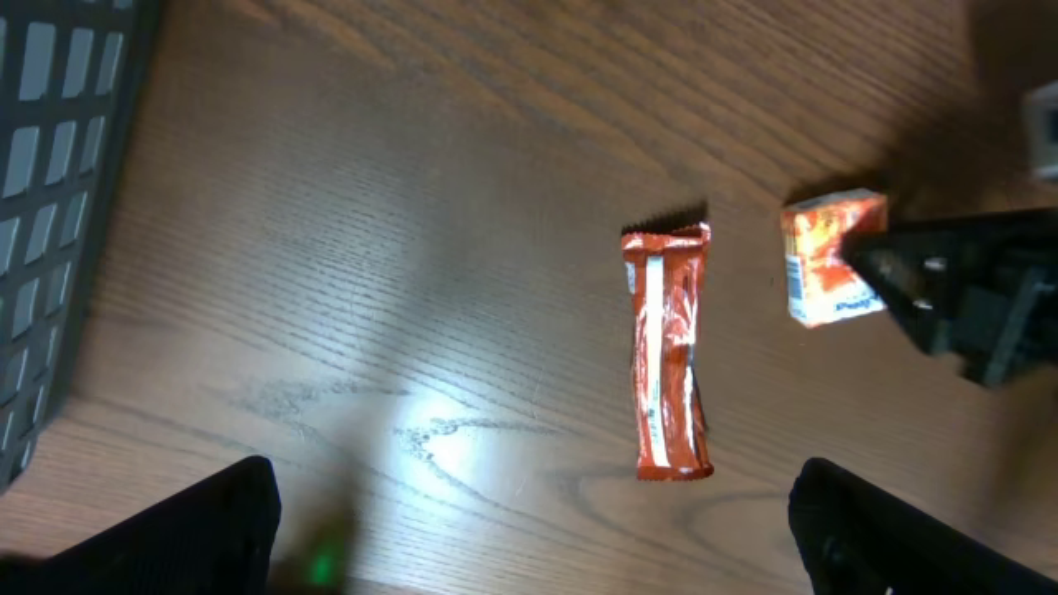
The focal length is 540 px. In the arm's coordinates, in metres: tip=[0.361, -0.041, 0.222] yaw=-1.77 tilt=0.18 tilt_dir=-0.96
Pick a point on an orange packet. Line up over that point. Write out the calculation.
Orange packet: pixel (663, 255)
Spot straight below the gripper: (482, 230)
Gap right in the picture ≈ 0.105 m
Gap up in the picture ≈ -0.014 m
Picture right, in the arm's axes = (cos(yaw), sin(yaw)) = (cos(-1.77), sin(-1.77)) = (-0.198, -0.980)
Picture up, in the arm's axes = (-sin(yaw), cos(yaw)) = (0.980, -0.198)
Move = gap right × picture right + gap up × picture up = 0.105 × (-0.198, -0.980) + (-0.014) × (0.980, -0.198) = (-0.035, -0.100) m
New position = tip + move = (0.361, -0.041) + (-0.035, -0.100) = (0.326, -0.141) m
Distance to move = √((-0.035)² + (-0.100)²) = 0.106 m
Lined up before moving (within 0.02 m)? 0.106 ≥ 0.02, so no
